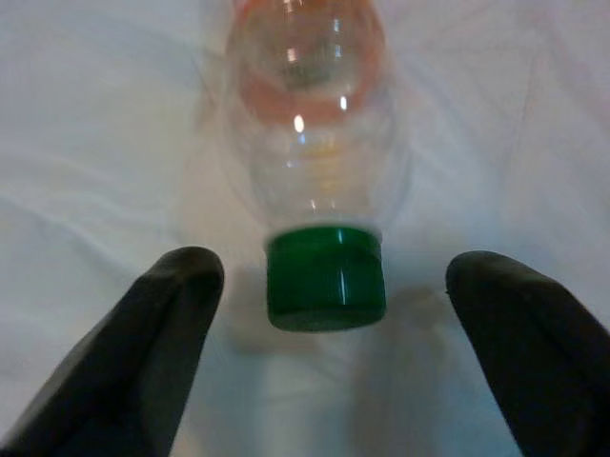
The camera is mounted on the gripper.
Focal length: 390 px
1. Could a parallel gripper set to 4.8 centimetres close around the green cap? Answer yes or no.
Yes.
